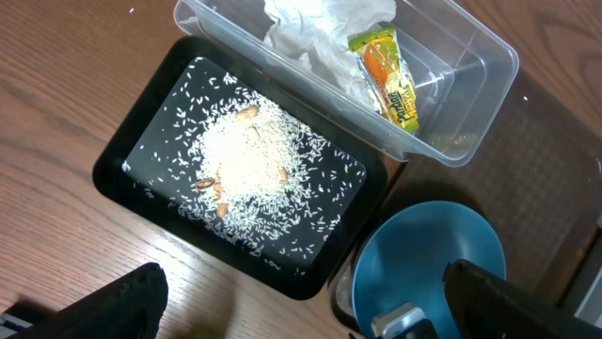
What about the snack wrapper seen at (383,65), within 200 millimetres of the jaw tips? No
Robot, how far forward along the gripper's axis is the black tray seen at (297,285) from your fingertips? Roughly 20.2 centimetres ahead of the tips.
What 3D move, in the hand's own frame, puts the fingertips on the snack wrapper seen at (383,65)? Move the gripper 8.9 centimetres right, 2.7 centimetres up and 28.6 centimetres forward.
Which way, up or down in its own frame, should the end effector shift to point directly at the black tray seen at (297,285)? For pointing at the black tray seen at (297,285), the required vertical shift in the end effector's frame is down.
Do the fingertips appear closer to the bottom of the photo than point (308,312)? No.
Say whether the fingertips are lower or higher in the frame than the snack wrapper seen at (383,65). In the frame, the fingertips appear lower than the snack wrapper seen at (383,65).
